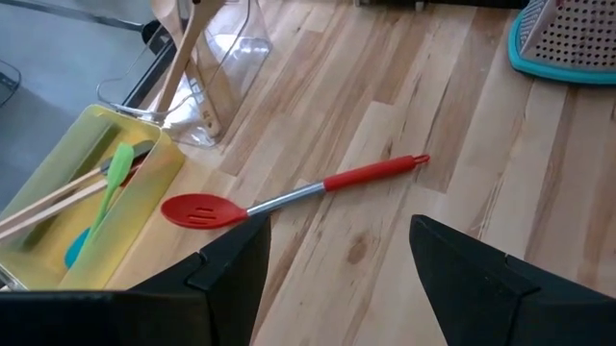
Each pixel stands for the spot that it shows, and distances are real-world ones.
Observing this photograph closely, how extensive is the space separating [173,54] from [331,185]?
0.447 m

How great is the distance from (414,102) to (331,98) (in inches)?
4.64

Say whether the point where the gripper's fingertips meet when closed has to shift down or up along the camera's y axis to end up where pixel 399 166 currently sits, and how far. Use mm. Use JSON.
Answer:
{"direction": "up", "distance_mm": 30}

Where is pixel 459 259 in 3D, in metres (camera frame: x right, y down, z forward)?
(0.036, 0.020, 0.074)

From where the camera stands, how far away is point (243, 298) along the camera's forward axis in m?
0.079

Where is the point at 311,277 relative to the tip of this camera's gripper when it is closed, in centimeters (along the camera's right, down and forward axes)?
(-0.9, 9.8, 25.0)

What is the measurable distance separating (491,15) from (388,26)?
147mm

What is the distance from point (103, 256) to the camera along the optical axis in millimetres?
407

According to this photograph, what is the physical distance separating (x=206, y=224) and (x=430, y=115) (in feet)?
1.058

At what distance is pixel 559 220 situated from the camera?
0.318m

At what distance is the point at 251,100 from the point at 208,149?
0.105 metres

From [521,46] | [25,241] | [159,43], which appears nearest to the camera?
[521,46]

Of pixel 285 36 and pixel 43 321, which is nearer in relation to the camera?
pixel 43 321

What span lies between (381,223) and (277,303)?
0.151m

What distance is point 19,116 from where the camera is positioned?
216.7cm

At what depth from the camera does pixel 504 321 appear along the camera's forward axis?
60 millimetres

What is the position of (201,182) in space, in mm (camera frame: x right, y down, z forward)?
(-161, 9, 459)

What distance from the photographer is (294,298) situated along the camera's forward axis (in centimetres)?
35.4

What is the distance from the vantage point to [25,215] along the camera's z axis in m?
0.473

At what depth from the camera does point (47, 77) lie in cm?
228.6

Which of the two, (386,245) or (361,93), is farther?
(361,93)

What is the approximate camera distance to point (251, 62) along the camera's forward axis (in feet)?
1.773

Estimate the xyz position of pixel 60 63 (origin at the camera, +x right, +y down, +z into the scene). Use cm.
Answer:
(-188.3, -84.4, 231.8)

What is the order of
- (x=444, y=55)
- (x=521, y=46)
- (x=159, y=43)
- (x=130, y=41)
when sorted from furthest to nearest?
(x=130, y=41)
(x=159, y=43)
(x=444, y=55)
(x=521, y=46)

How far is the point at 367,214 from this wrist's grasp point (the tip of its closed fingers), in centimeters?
27.2

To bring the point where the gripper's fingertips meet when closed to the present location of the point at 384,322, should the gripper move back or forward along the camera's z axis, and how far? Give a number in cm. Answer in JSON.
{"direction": "forward", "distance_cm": 21.0}
